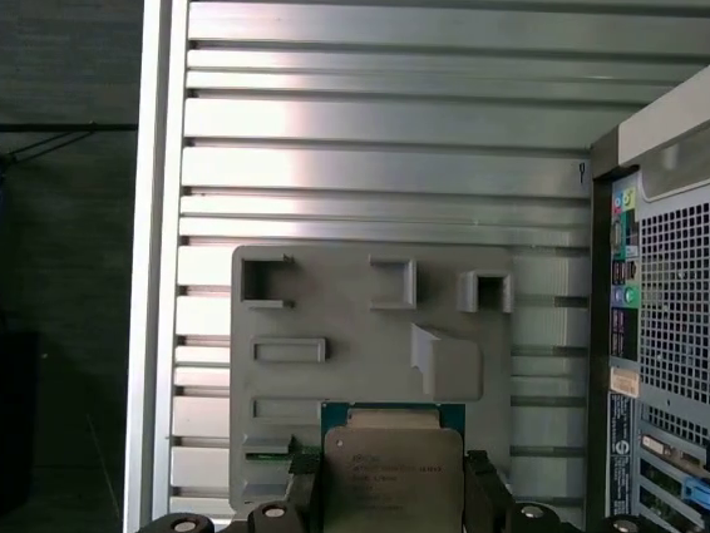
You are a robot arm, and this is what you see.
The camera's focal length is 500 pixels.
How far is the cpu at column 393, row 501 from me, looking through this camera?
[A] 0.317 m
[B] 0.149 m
B
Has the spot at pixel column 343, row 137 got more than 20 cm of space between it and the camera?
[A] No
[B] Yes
B
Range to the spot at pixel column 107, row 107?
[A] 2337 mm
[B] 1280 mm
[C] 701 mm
B
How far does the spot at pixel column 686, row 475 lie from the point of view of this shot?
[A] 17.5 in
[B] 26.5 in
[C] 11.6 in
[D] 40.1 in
C
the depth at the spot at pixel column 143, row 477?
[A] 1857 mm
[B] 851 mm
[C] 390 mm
C
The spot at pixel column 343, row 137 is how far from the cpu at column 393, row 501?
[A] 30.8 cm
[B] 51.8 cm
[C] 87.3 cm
A
